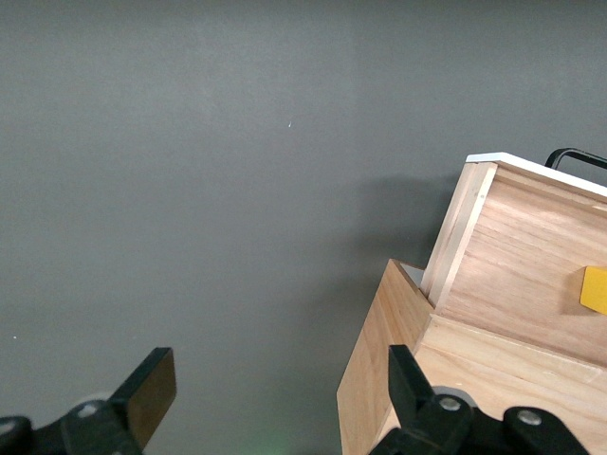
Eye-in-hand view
> For the next grasp on the black handle, shift left or shift right?
(A) left
(B) right
(B)
> Robot self-check: advance 100 millimetres in gripper direction; still short of the black handle?
(A) Yes
(B) No
(A)
